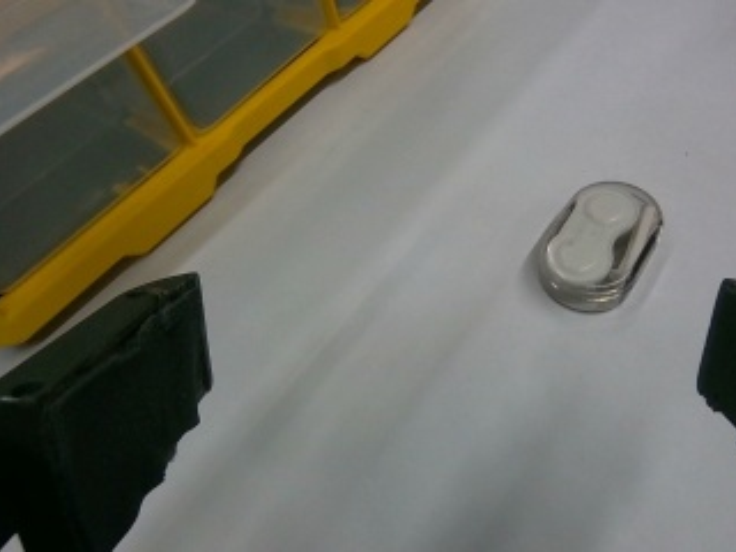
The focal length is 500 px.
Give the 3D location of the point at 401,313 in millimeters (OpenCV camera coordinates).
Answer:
(15, 17, 225)

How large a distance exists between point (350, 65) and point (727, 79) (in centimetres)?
23.1

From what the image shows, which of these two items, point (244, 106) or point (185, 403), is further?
point (244, 106)

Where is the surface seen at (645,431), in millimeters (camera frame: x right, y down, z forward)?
(103, 58, 177)

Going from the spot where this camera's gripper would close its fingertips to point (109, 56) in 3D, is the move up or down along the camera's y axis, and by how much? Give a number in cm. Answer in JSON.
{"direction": "up", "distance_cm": 7.0}

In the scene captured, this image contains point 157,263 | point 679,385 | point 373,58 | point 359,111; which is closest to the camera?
point 679,385

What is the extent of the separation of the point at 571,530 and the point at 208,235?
0.22 meters

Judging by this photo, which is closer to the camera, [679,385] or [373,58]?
[679,385]

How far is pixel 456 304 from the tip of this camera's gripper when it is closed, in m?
0.11

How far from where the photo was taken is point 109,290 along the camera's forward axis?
0.27 m

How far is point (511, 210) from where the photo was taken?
0.25 metres

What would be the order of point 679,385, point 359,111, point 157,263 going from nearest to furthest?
1. point 679,385
2. point 157,263
3. point 359,111

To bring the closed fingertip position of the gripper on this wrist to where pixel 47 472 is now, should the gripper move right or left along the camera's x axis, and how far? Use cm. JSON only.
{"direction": "left", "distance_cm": 5.6}

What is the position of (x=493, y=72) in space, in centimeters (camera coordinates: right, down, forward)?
(8.0, -12.9, 31.0)

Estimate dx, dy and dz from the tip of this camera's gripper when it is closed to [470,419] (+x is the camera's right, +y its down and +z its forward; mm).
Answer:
(22, 49, 80)

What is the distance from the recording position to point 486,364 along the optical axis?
0.20 meters

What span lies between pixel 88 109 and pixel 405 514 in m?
0.22

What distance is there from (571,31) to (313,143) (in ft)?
0.61

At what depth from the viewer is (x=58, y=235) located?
0.804 ft

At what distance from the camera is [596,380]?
0.625ft

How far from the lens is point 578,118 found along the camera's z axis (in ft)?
0.90

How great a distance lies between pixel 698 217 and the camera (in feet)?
0.73

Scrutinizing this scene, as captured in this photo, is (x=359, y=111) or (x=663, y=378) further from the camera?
(x=359, y=111)

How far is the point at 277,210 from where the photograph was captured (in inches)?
10.86

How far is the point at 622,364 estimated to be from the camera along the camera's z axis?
192 mm

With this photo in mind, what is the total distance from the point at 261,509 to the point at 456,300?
116 millimetres
